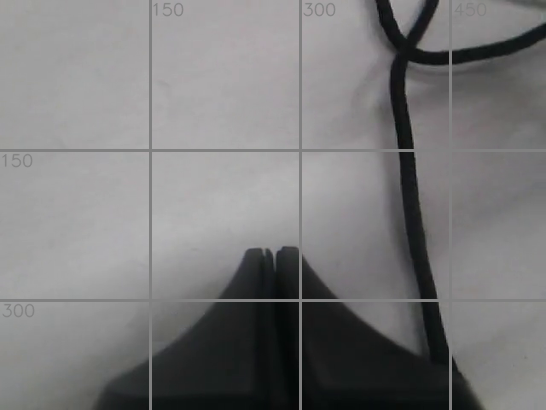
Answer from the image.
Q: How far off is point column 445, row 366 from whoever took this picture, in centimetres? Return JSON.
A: {"result_cm": 17.9}
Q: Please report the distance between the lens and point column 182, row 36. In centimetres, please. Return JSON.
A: {"result_cm": 21.1}
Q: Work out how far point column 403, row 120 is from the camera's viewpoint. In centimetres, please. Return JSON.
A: {"result_cm": 20.2}
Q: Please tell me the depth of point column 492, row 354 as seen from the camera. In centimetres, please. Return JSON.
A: {"result_cm": 18.5}
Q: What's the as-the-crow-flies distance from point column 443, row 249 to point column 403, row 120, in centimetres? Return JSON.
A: {"result_cm": 6.3}
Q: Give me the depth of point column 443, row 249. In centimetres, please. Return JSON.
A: {"result_cm": 19.3}
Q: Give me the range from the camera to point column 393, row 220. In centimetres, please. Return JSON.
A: {"result_cm": 19.4}
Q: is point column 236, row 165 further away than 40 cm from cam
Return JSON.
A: {"result": false}
